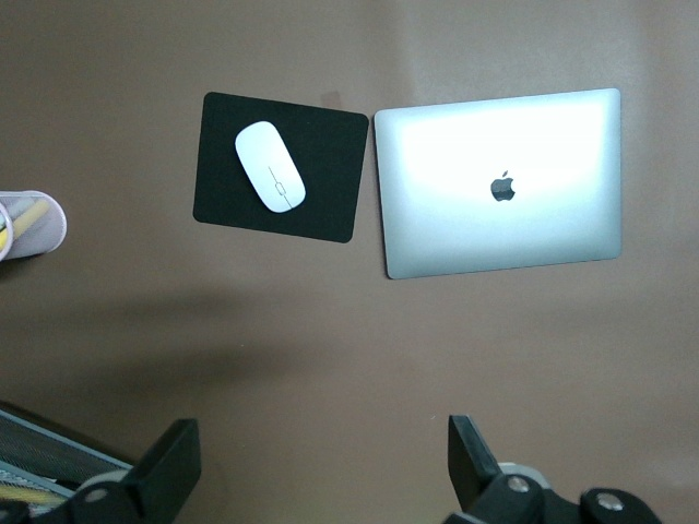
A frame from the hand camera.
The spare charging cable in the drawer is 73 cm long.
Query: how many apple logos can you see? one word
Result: One
Query: How far is the silver-grey laptop located at (502,186) from me, looking through this camera? Report lengths in meters. Answer in JSON.
Result: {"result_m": 0.528}
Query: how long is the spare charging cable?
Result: 73 cm
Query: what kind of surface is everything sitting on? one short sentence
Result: It's a plain, smooth brownish surface with a slight sheen.
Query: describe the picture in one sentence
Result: A top-down view of a closed silver laptop beside a white mouse on a black mouse pad, with a mesh holder at the left edge and dark gripper parts along the bottom.
